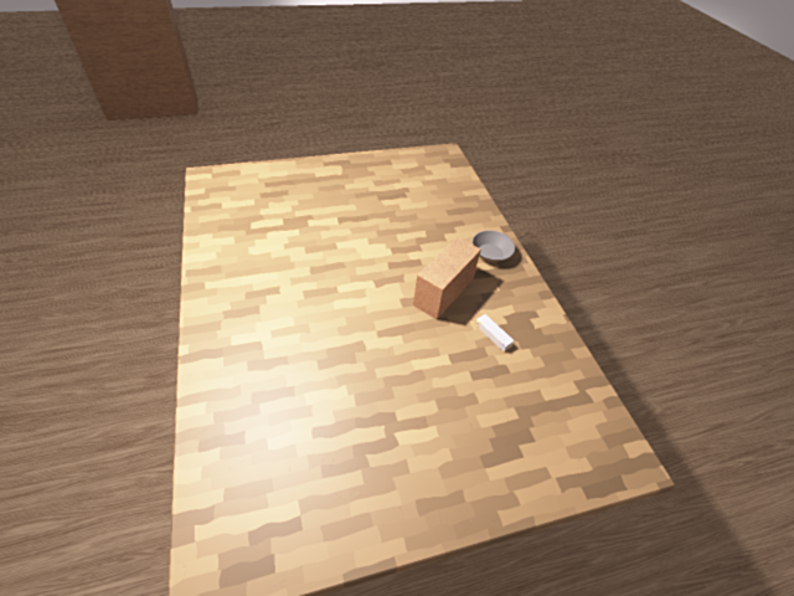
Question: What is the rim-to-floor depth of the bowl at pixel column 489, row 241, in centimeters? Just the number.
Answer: 2.3

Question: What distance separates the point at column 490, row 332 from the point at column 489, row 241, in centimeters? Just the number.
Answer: 25.1

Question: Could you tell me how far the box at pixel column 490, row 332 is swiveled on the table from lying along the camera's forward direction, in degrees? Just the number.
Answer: 41

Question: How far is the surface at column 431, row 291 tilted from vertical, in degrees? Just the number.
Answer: 1

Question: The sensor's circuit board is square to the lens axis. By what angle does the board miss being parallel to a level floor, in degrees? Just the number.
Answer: 41

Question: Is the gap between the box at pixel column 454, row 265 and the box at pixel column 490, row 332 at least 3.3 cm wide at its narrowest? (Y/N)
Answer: Y

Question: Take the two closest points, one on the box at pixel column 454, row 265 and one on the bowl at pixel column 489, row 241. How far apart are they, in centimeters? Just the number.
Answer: 4.4

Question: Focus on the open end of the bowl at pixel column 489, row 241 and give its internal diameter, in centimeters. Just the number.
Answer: 8.5

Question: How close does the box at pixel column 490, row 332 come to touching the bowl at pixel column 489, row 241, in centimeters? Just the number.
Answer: 13.8

